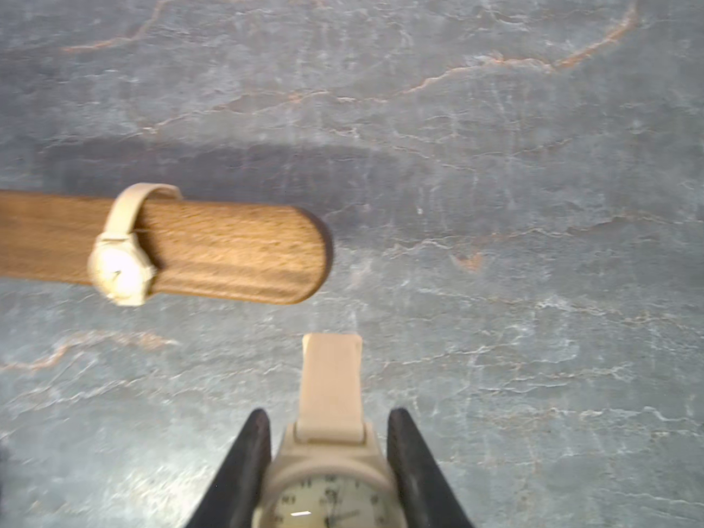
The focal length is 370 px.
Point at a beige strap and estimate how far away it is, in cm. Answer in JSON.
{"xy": [322, 415], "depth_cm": 7.8}
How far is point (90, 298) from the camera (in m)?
0.288
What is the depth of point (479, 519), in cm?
22.1
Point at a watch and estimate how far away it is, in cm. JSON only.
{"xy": [329, 514], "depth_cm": 6.6}
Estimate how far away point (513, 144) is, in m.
0.267
